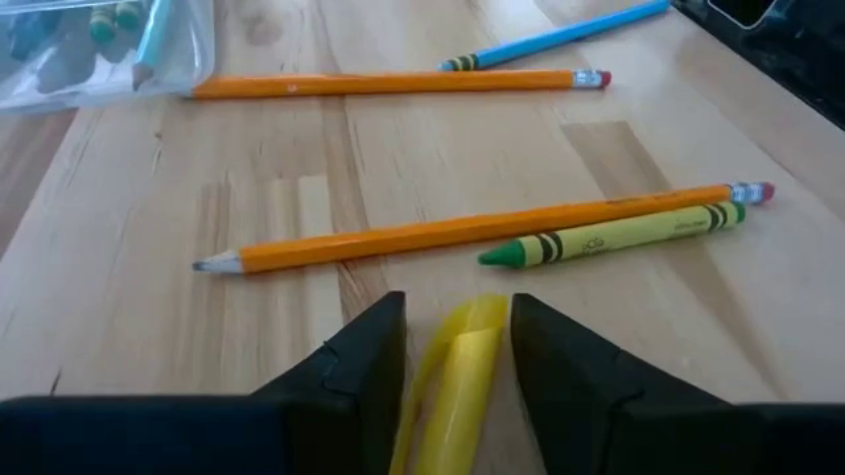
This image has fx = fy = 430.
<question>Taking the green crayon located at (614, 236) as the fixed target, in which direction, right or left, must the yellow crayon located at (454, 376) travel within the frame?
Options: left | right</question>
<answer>right</answer>
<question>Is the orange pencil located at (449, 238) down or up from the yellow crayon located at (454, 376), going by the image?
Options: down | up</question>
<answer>up</answer>
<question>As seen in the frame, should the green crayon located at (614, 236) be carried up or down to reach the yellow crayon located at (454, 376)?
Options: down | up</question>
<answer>down</answer>
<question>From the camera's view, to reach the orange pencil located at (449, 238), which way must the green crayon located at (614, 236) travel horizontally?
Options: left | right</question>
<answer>left</answer>
